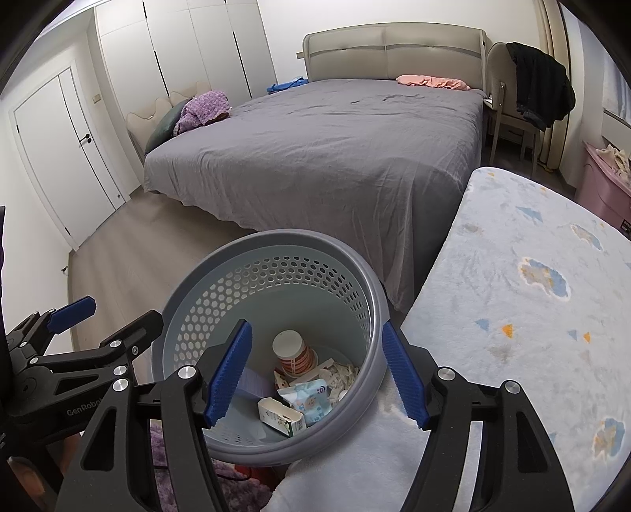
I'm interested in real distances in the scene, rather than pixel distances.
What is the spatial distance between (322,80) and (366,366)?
269.7cm

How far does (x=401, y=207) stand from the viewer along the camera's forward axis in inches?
15.04

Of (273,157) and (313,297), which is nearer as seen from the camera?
(313,297)

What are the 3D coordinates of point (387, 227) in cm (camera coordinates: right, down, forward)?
(12.8, -7.4, 42.2)

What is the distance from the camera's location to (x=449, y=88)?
122.5 centimetres

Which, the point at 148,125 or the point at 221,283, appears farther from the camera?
the point at 148,125

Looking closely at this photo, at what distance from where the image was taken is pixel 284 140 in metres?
0.542

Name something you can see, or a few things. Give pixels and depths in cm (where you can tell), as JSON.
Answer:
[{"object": "pale blue cloud-print cloth", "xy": [532, 295]}, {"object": "blue wet-wipe packet", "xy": [310, 401], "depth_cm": 32.2}]

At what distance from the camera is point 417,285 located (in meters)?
0.453

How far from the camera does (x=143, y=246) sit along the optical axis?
50.71 inches

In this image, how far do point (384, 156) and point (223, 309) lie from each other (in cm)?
37.3

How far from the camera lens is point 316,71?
1.964m

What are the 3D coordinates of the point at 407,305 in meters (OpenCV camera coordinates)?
(0.186, 0.075, 0.468)

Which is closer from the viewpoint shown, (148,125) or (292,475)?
(292,475)

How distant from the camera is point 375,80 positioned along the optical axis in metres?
1.650

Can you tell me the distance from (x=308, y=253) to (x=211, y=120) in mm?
1378

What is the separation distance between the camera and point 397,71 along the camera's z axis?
1.552m

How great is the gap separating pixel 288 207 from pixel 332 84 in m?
1.724
